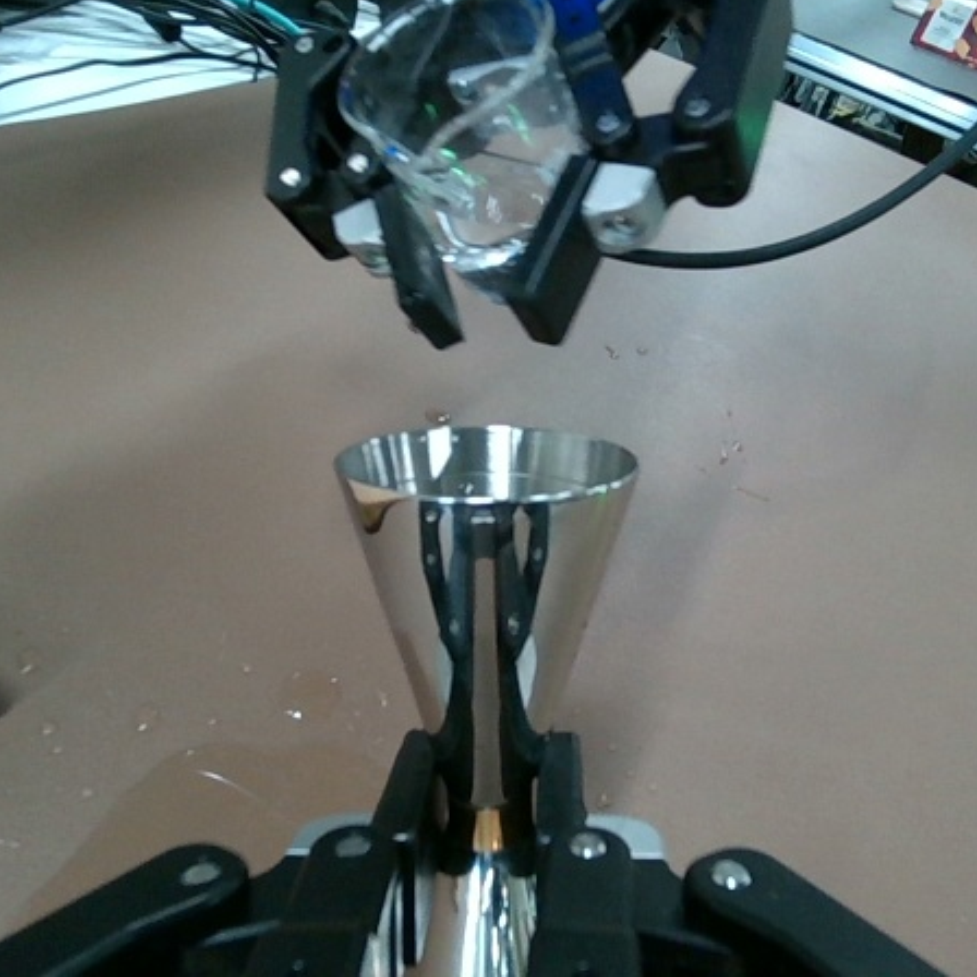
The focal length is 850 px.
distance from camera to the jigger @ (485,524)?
4.3 inches

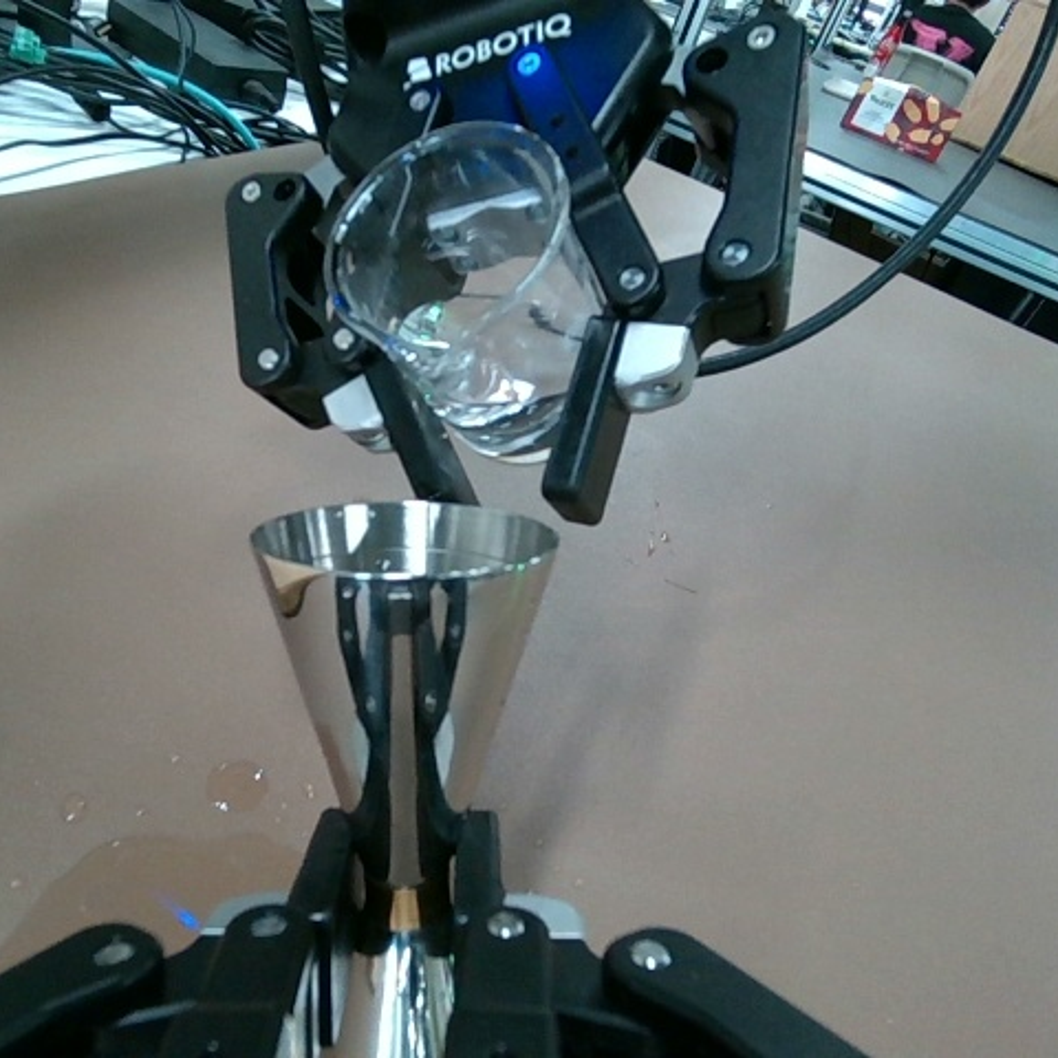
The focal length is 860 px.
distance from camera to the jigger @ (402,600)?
4.4 inches

